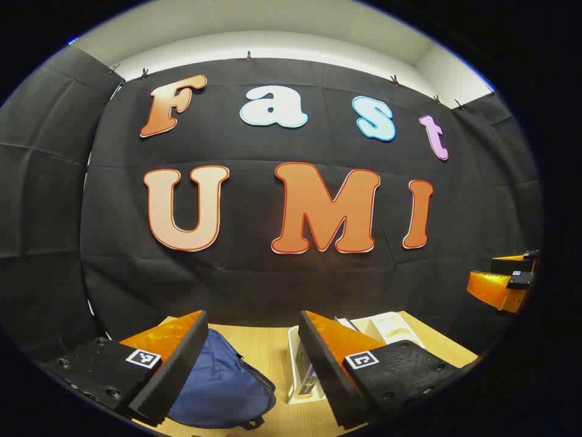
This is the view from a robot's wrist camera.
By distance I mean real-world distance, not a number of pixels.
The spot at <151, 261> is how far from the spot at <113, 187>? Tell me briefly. ~38.0 cm
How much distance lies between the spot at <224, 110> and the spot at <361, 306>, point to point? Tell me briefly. Roughly 107.6 cm.
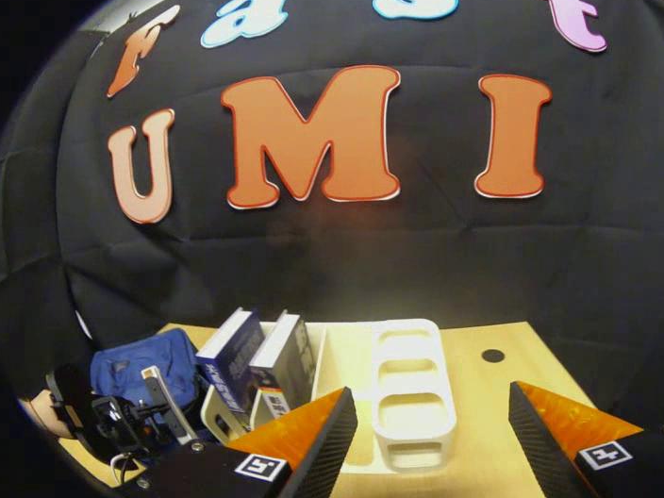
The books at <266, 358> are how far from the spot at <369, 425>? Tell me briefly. ~26.1 cm
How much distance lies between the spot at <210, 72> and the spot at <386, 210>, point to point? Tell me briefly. Roughly 56.5 cm.
